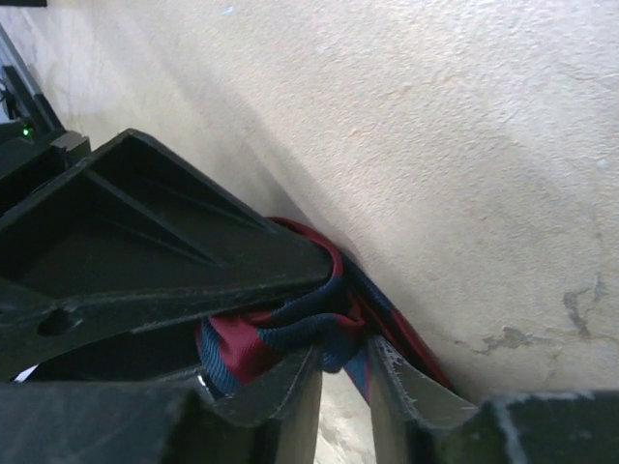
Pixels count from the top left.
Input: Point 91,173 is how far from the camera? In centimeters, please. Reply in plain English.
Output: Point 91,173 appears at a camera distance of 12.8 cm.
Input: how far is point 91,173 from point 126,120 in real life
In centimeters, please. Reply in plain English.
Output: A straight line from point 126,120 to point 91,173 would be 17.6 cm long.
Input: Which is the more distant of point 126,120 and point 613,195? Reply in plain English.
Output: Between point 126,120 and point 613,195, the object deeper in the scene is point 126,120.
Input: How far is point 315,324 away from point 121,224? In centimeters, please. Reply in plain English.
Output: The real-world distance between point 315,324 and point 121,224 is approximately 6.7 cm.
